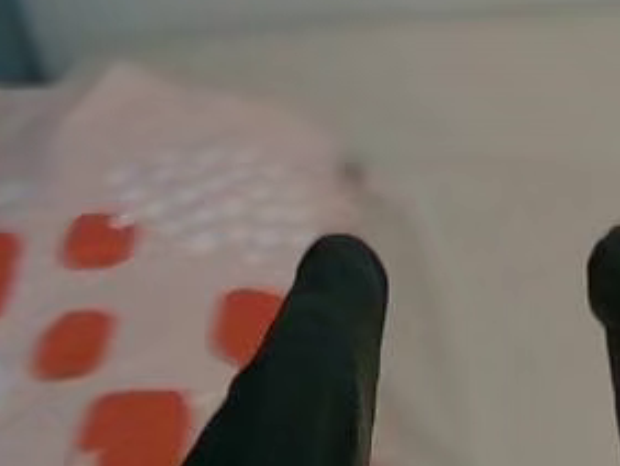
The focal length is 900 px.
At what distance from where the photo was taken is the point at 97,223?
557mm

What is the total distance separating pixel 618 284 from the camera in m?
0.10

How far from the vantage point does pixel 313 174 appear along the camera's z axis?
0.65m

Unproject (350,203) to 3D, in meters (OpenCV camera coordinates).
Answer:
(0.032, -0.023, 0.705)

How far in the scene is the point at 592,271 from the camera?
102 mm

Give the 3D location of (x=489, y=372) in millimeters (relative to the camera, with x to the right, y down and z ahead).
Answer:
(123, 96, 623)

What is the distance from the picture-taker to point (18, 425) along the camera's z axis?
453 millimetres

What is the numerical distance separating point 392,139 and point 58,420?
1.504 feet

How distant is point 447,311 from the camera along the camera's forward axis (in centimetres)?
67.1

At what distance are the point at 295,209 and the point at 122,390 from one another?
0.593 ft

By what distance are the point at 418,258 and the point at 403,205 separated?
0.07 metres

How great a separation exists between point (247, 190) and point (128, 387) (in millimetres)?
170

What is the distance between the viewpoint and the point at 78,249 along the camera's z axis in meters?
0.54

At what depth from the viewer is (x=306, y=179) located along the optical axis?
0.64 metres

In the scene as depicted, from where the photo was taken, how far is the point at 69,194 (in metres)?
0.58

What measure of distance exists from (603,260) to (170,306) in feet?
1.40

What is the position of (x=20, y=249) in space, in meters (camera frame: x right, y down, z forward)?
(-0.163, 0.008, 0.541)
